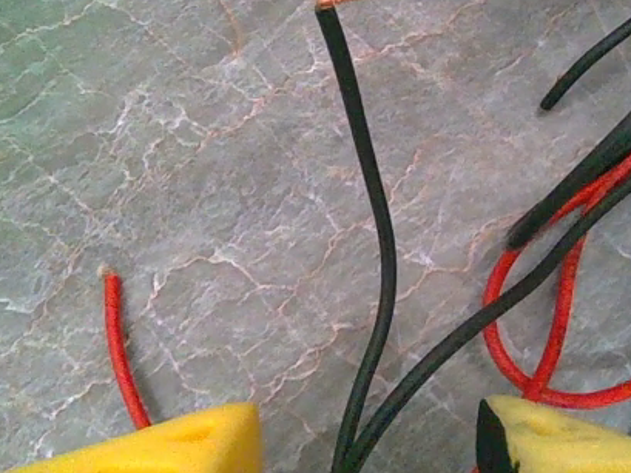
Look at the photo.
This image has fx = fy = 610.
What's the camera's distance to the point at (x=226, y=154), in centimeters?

The point at (x=226, y=154) sits about 15.3 cm away.

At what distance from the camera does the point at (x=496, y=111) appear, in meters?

About 0.149 m.

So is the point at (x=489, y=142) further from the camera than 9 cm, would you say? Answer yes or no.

Yes.

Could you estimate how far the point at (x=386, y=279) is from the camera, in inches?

I'd say 5.5 in.

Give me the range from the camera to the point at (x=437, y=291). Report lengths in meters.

Its depth is about 0.141 m.

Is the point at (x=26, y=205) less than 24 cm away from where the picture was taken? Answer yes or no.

Yes.

